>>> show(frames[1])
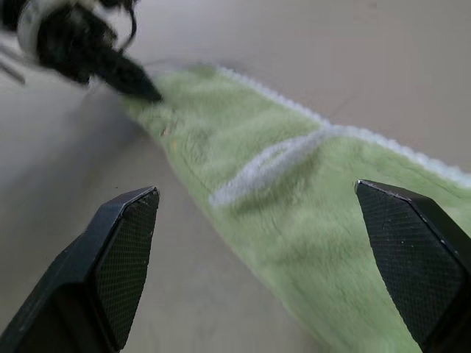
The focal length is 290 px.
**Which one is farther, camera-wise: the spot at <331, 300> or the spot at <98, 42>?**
the spot at <98, 42>

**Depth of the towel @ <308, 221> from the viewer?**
6.6 inches, roughly.

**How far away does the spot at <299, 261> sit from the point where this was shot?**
The depth is 6.2 inches.

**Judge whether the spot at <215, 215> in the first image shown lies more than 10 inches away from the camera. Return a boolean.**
false

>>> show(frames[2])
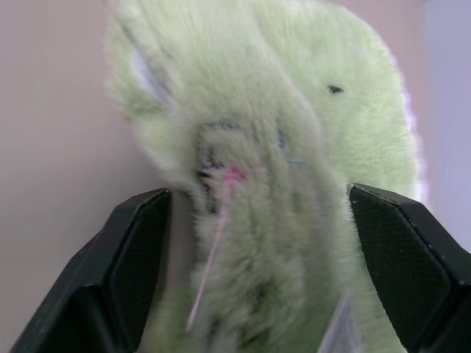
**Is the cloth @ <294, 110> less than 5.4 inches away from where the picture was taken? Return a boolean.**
true

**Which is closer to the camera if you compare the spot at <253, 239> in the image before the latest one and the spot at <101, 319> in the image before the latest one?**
The spot at <101, 319> in the image before the latest one is nearer the lens.

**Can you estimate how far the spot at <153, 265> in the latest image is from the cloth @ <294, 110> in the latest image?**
About 2.5 inches apart.

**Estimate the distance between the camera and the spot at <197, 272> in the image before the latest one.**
It's about 7.0 inches away.

